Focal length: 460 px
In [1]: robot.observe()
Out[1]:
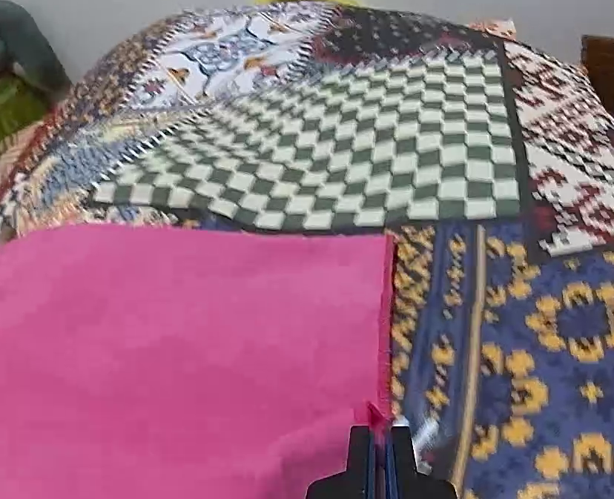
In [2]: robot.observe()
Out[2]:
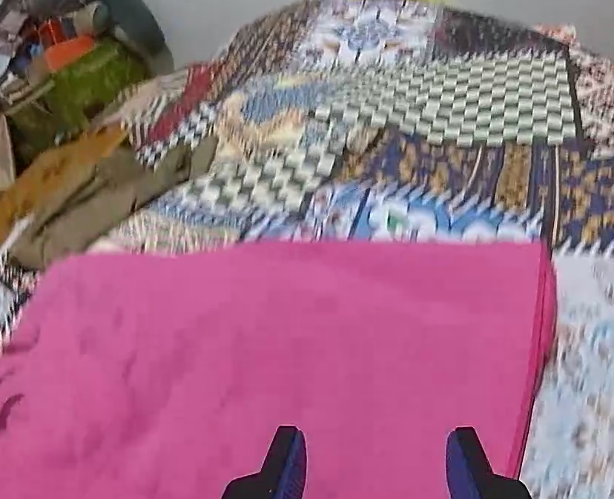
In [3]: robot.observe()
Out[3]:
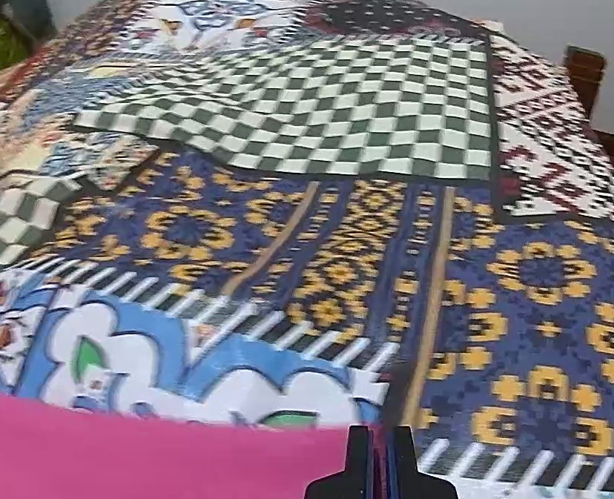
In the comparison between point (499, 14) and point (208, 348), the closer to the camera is point (208, 348).
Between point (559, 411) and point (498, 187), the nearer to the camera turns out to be point (559, 411).
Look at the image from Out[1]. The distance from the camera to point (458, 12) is 44.5 in.
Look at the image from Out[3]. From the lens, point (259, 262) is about 7.4 in away.
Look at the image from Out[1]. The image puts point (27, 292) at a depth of 8.4 in.
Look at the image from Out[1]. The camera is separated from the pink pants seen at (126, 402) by 6.3 in.
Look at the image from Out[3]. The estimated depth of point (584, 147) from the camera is 9.3 in.
